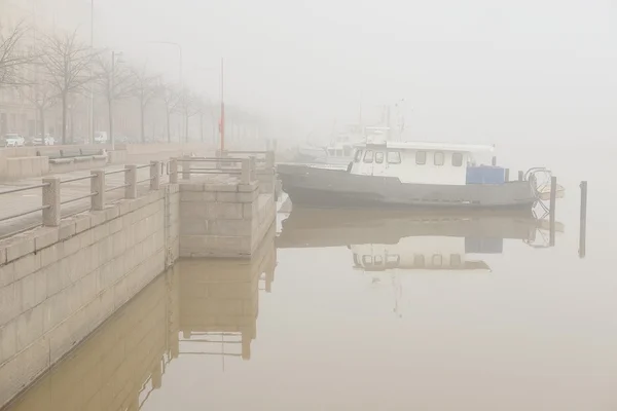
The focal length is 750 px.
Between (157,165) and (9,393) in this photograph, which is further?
(157,165)

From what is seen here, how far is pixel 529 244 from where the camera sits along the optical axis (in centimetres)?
2906

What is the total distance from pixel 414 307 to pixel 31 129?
6892 centimetres

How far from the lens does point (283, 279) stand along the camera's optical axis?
2023 centimetres

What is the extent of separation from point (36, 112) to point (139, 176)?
2009 inches

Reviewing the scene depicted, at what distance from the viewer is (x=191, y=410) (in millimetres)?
10562

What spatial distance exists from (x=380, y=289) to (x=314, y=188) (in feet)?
56.4

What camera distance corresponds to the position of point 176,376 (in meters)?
12.2

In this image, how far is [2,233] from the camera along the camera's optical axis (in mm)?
10680

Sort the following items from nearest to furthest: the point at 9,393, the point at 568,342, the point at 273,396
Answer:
1. the point at 9,393
2. the point at 273,396
3. the point at 568,342

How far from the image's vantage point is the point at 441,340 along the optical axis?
14398mm

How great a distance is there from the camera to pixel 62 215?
42.3 ft

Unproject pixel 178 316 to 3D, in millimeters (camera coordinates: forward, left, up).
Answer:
(15828, 2762, -2369)

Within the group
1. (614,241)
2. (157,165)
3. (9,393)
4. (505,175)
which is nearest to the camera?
(9,393)

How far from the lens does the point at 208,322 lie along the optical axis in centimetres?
1565

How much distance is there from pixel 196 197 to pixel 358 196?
17250mm

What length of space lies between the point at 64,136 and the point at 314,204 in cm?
1450

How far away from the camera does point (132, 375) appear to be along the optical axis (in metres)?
12.1

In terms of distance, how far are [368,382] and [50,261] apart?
515cm

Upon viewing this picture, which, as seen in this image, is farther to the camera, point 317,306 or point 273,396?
point 317,306

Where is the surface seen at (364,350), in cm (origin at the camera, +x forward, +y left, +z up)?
(1355, -102, -264)

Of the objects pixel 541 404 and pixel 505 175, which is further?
pixel 505 175

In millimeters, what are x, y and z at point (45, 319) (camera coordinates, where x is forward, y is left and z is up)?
(10531, 3711, -1605)
